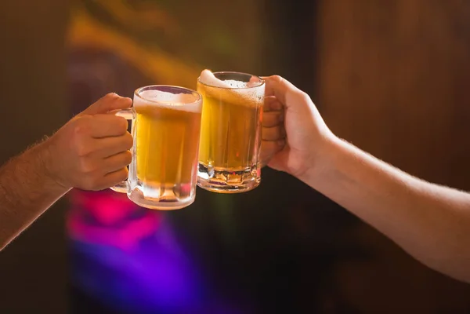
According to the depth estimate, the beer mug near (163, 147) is 956 millimeters from the camera.
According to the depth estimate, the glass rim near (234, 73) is 1083 millimeters from the camera.
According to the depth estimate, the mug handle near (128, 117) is 968 millimeters from the camera.
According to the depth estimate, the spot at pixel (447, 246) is 1156 millimeters from the camera.
